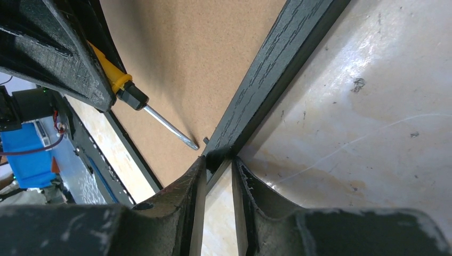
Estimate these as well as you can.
<question>which way to nudge the arm for the thin metal shaft seen at (190, 143), left or right</question>
<answer>That's left.</answer>
<question>How far in front of the tool tip does the yellow handle seen at (116, 77) sit along the tool axis, ignoring sideways offset in cm?</question>
<answer>Close to 3.8 centimeters.</answer>
<question>For the yellow handle seen at (116, 77), what's the left/right correction for the gripper in cm?</question>
<answer>I'd say 6.5 centimeters left.</answer>
<question>left or right for the screwdriver seen at (124, 89)</question>
<answer>I'd say left.</answer>
